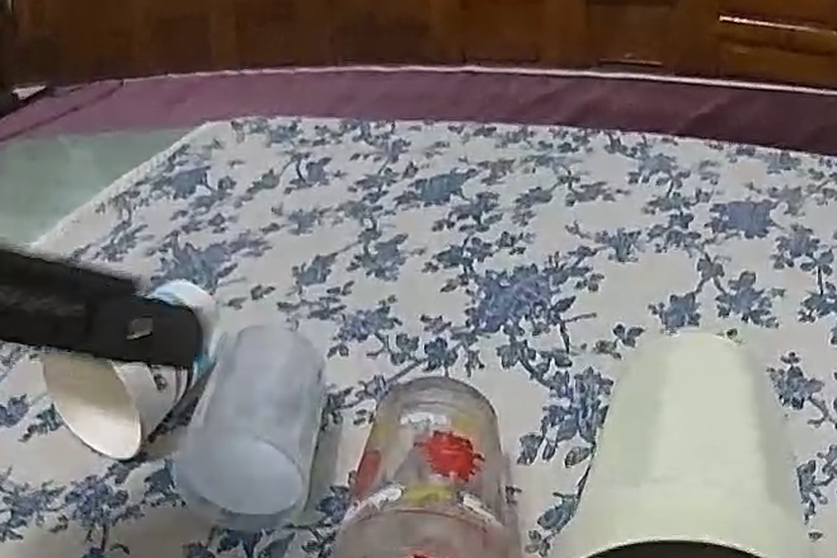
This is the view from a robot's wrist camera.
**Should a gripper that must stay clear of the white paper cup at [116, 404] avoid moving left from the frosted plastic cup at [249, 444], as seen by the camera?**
Yes

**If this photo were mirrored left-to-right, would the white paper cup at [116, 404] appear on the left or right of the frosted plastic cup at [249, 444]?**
Right

